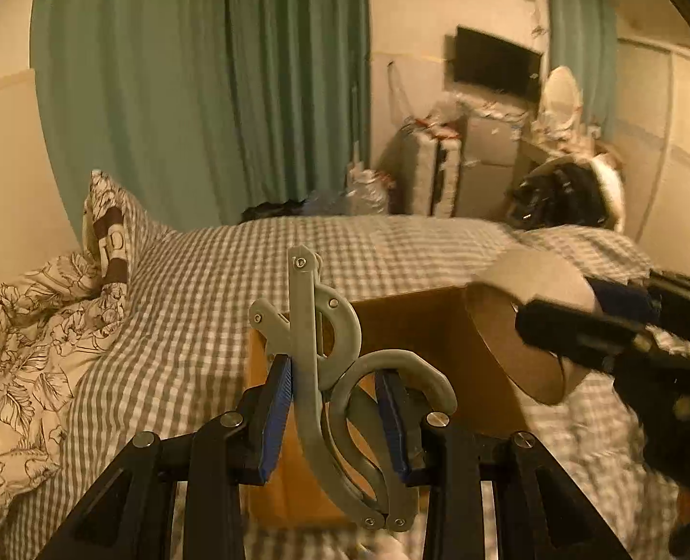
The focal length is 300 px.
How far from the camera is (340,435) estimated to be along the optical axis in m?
0.10

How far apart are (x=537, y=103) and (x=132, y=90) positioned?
2482 millimetres

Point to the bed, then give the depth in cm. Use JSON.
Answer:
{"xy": [199, 287], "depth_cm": 44.7}

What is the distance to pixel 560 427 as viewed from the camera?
262 mm

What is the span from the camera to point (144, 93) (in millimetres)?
718

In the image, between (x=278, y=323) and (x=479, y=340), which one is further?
(x=479, y=340)

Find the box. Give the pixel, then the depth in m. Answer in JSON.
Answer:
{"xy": [441, 325], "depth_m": 0.319}

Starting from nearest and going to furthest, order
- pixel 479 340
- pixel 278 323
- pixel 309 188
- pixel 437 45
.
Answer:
pixel 278 323 < pixel 479 340 < pixel 437 45 < pixel 309 188

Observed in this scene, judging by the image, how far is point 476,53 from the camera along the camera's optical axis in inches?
57.28

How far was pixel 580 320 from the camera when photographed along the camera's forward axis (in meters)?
0.07

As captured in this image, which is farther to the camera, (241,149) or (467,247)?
(241,149)

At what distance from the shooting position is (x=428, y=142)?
1.53m

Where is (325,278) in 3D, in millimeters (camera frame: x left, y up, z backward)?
(29, 2, -451)

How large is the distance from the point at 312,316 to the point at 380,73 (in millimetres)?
2091

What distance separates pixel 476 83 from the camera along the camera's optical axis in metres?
1.61

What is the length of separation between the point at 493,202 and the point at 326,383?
2041 millimetres

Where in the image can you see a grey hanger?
(310, 369)

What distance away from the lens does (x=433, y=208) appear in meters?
1.79

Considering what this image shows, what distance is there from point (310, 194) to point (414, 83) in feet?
3.64

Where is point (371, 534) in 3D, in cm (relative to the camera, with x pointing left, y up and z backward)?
(-2.9, -24.2, -20.7)
